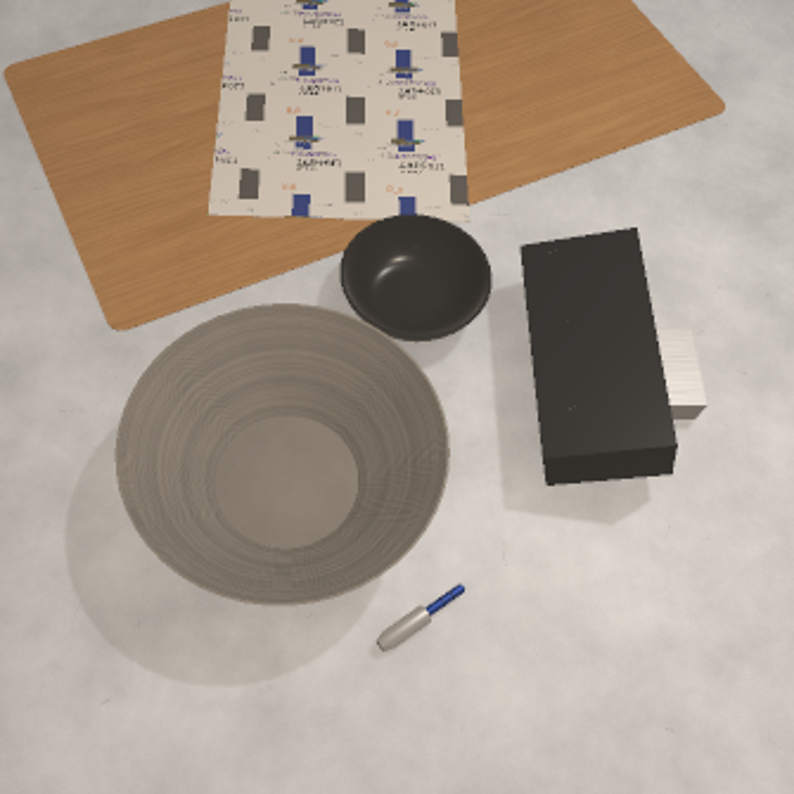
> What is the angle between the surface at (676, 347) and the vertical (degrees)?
90°.
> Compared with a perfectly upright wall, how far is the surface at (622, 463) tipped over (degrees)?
1°.
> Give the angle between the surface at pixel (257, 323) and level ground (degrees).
52°.
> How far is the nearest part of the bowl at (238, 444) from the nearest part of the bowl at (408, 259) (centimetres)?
3.6 cm.
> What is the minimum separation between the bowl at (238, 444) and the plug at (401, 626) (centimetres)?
4.9 cm.
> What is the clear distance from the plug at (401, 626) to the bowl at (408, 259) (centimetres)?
17.1 cm.
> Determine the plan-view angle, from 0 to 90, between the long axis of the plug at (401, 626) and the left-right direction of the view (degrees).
37°.
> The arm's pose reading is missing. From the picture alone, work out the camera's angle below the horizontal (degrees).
61°.
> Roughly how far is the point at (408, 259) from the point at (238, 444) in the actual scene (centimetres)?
20.2 cm.
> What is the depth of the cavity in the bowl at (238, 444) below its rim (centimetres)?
5.9 cm.
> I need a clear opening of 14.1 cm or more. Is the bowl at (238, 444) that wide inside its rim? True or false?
True.
